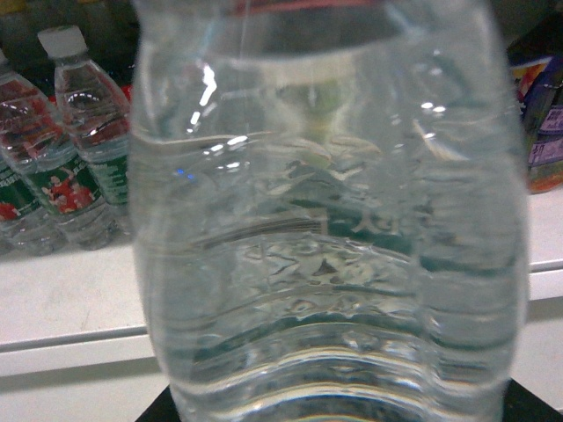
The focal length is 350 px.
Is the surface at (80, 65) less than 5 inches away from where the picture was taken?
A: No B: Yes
A
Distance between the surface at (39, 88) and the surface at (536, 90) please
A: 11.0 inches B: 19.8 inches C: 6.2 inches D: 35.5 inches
B
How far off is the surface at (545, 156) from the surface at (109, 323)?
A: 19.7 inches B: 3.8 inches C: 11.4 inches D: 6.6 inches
A
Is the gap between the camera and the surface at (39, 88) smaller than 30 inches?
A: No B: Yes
B
